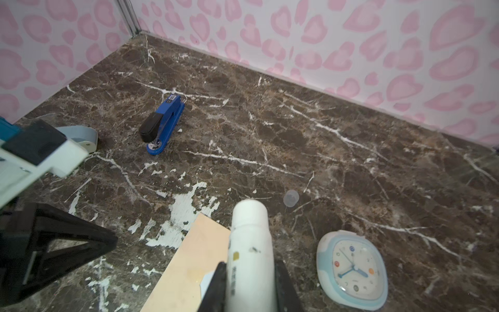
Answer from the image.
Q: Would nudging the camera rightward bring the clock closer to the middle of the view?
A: Yes.
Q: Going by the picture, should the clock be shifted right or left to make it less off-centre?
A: Left.
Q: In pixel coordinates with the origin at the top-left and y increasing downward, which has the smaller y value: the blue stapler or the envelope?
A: The blue stapler.
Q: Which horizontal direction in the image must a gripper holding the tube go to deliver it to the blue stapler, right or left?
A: Left.
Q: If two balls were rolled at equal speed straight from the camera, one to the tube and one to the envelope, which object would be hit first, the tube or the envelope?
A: The tube.
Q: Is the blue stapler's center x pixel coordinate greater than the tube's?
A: No.
